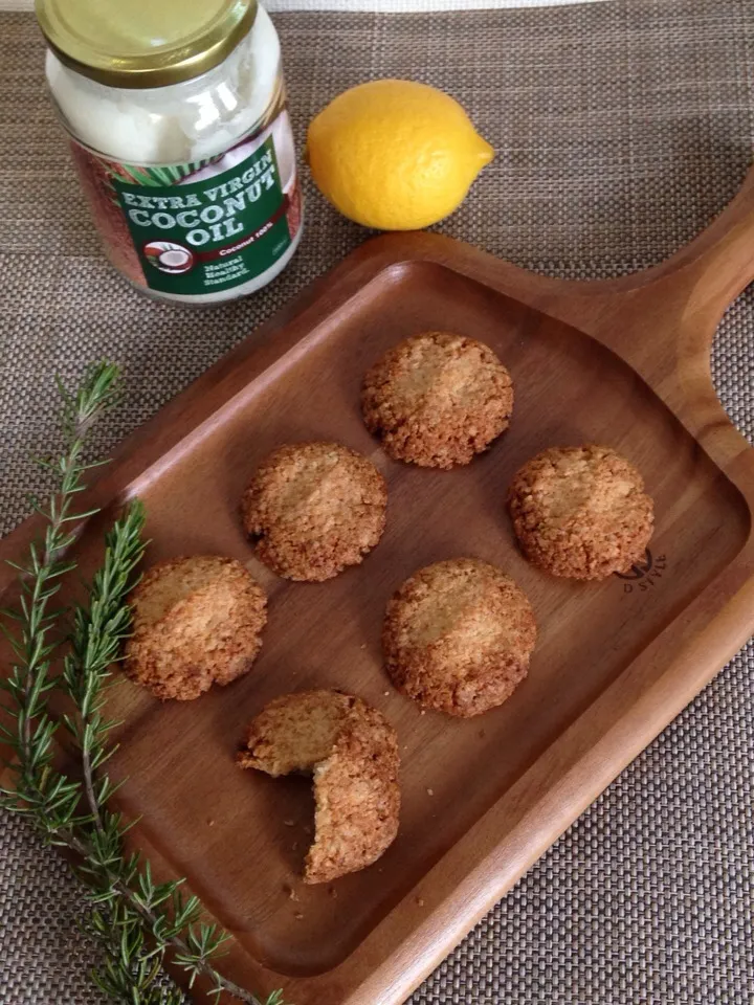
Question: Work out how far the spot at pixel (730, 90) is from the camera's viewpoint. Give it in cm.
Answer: 77.7 cm

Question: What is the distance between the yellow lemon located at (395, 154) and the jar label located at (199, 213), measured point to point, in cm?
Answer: 8.7 cm

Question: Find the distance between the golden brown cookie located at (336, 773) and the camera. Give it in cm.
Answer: 59.7 cm

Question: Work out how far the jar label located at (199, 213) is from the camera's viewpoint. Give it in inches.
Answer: 25.3 in

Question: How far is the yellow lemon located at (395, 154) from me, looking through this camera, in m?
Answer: 0.663 m

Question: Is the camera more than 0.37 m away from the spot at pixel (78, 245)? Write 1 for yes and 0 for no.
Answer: 1

